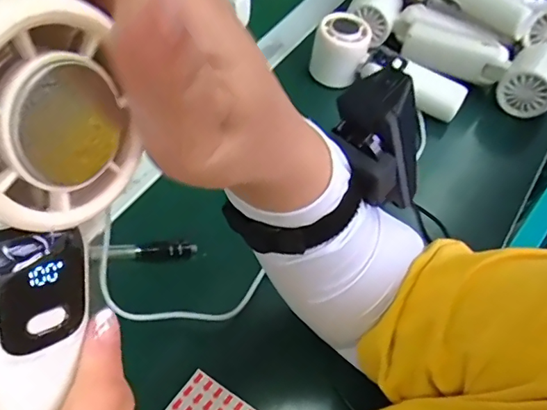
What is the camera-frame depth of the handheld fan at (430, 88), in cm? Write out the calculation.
Edge pixels: (312, 43), (467, 90)
Physical span across the line of sight ≈ 16.8 cm
Apparent span = √((467 − 312)² + (90 − 43)²) = 162 px
Focal length ≈ 490 px
Distance = focal length × physical span / apparent span = 490 × 16.8 / 162 = 50.8 cm
